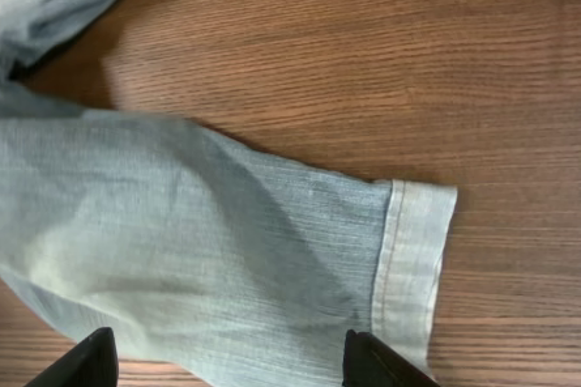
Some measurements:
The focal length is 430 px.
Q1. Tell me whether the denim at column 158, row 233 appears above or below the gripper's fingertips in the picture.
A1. above

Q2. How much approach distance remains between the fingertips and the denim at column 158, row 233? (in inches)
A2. 6.4

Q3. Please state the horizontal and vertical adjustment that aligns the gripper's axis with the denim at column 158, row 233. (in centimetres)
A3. left 5.3 and down 6.3

